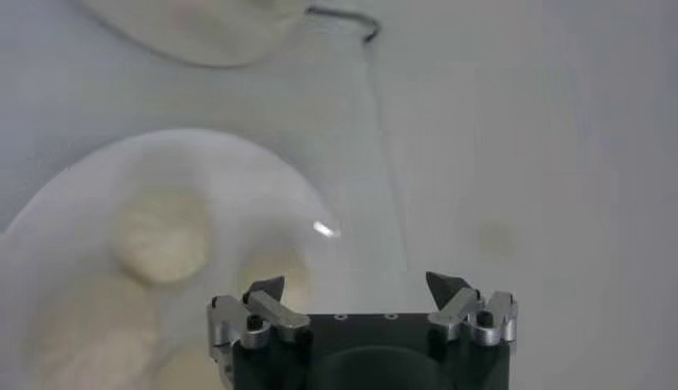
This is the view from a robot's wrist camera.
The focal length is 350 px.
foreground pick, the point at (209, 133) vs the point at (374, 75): point at (209, 133)
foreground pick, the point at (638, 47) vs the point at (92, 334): point at (92, 334)
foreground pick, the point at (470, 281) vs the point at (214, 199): point at (214, 199)
